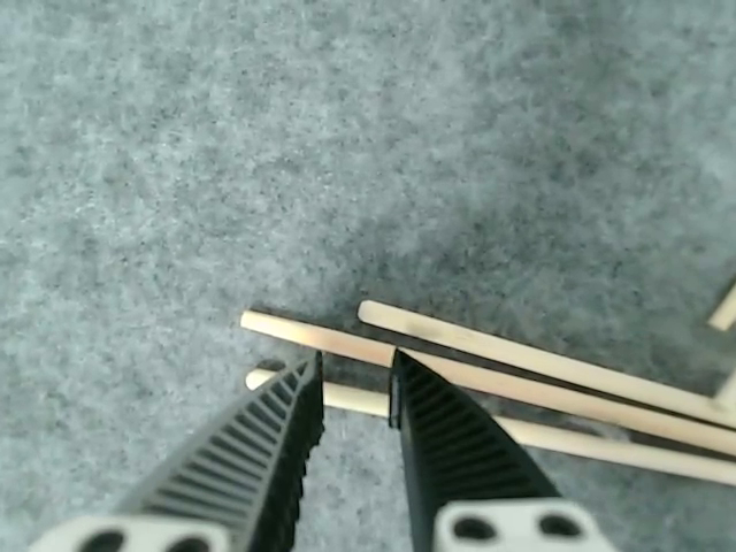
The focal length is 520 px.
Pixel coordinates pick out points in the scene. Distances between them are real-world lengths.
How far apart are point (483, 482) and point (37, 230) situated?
5.01 inches

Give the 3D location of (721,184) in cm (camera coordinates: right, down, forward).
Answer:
(9.0, -2.3, 13.2)

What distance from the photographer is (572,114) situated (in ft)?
0.433

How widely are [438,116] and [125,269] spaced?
9.1 cm

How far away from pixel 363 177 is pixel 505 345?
57 millimetres

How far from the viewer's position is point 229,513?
7.4 centimetres

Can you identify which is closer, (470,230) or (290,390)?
(290,390)

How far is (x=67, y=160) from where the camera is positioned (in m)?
0.136

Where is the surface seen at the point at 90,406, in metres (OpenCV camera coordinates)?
(-0.075, 0.035, 0.141)

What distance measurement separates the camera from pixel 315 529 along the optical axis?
0.465ft

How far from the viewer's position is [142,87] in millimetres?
134

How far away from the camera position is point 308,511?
0.463 ft

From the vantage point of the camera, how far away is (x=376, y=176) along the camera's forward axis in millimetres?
134

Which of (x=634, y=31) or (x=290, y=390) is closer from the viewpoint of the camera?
(x=290, y=390)

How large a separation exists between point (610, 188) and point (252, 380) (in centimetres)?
10.5

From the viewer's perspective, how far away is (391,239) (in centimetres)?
13.5

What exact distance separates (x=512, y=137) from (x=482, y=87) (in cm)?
1.5

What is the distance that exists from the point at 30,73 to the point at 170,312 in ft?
0.236

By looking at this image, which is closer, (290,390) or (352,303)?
(290,390)

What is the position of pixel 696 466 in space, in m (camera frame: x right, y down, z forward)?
(0.085, 0.049, 0.133)

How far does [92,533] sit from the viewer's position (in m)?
0.067
